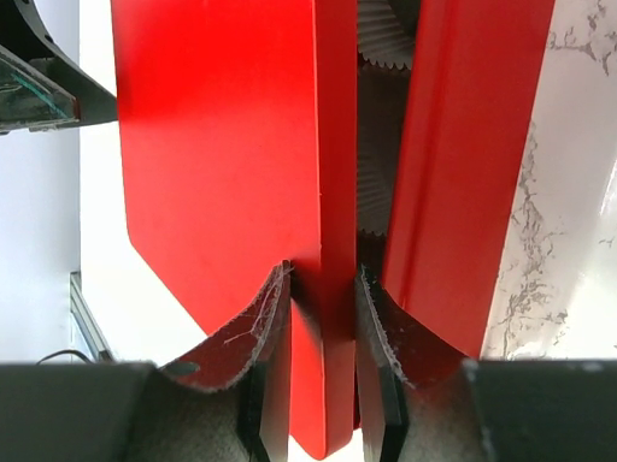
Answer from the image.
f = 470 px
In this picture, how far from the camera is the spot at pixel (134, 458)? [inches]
1.6 in.
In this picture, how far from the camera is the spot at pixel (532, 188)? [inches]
6.6 in.
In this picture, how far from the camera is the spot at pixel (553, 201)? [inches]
6.4 in.
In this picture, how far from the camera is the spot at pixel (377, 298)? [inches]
4.5 in.
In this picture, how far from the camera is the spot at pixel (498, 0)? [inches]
5.2 in.
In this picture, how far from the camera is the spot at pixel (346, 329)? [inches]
5.5 in.
